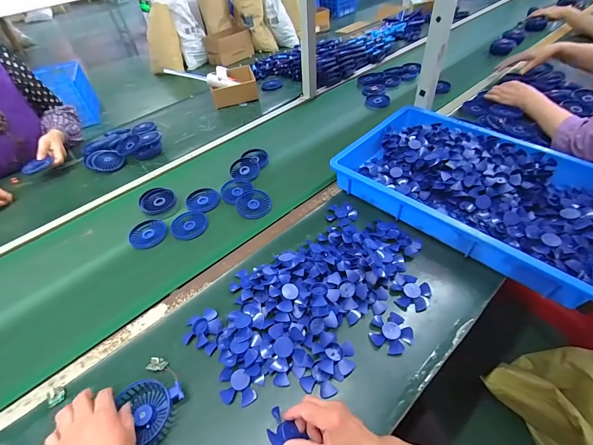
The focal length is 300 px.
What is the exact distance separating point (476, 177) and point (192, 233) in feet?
2.269

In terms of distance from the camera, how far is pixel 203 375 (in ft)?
1.643

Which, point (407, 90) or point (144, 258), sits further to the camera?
point (407, 90)

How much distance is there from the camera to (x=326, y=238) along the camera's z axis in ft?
2.242

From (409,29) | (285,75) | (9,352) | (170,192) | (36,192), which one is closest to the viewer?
(9,352)

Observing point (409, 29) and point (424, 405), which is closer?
point (424, 405)

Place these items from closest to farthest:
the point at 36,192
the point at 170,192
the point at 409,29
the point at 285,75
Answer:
1. the point at 170,192
2. the point at 36,192
3. the point at 285,75
4. the point at 409,29

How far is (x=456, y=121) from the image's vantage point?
2.885 ft

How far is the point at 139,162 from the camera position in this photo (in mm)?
951

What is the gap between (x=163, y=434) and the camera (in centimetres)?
44.4

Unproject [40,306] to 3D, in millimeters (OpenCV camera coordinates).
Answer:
(-513, 168, 597)

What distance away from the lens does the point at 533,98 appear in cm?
97.9

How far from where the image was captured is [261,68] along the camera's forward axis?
4.577 ft

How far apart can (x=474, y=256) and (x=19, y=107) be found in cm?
136.2

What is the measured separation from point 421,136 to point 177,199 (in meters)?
0.682

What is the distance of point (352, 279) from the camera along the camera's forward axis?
0.573 metres

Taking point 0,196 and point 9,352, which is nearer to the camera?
point 9,352

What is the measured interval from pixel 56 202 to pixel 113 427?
2.535 feet

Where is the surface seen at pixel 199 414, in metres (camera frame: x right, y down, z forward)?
(-0.151, 0.301, 0.466)

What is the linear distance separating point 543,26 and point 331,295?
7.185 ft

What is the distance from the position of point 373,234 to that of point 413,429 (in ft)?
1.204

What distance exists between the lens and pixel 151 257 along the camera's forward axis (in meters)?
0.693

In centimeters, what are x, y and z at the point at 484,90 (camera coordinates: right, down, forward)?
(70.0, -49.3, 114.6)
